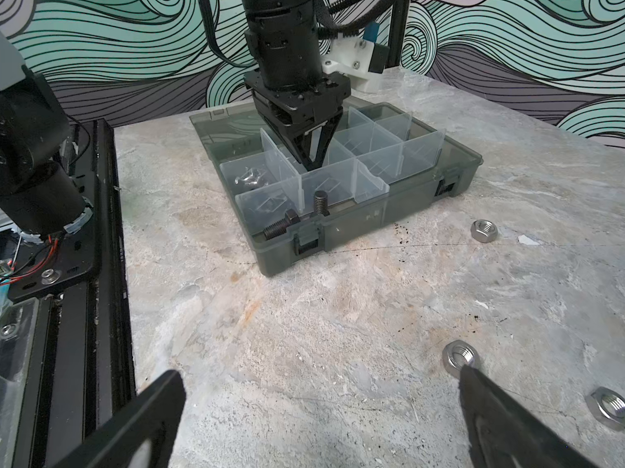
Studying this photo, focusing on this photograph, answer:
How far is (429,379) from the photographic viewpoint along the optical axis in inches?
8.46

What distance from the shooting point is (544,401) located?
201mm

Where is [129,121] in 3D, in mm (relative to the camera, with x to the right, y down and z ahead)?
(-374, -216, 569)

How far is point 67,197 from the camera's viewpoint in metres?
0.305

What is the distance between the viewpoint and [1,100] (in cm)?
22.3

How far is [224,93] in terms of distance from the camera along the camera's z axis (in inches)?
24.75

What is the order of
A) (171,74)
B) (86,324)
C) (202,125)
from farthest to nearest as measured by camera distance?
(171,74), (202,125), (86,324)

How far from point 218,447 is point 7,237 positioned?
329 millimetres

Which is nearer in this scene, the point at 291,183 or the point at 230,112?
the point at 291,183

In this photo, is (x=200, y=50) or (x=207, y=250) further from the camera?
(x=200, y=50)

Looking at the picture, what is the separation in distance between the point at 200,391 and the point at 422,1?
2.859 ft

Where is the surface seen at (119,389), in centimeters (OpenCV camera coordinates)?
(-14.7, 11.1, 21.8)

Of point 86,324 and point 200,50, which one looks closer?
point 86,324

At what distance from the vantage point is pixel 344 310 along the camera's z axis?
0.840 feet

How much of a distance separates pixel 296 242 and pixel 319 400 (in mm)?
124

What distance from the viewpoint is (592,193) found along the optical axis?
0.362m

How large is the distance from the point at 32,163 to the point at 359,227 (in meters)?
0.309

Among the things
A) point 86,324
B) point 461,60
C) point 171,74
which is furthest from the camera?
point 461,60

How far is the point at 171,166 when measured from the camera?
0.428 metres

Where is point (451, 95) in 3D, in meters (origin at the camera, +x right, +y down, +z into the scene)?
(0.310, -0.289, 0.603)

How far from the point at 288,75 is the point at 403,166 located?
20.1cm

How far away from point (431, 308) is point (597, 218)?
261 mm

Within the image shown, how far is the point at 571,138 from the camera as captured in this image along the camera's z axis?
0.464 m
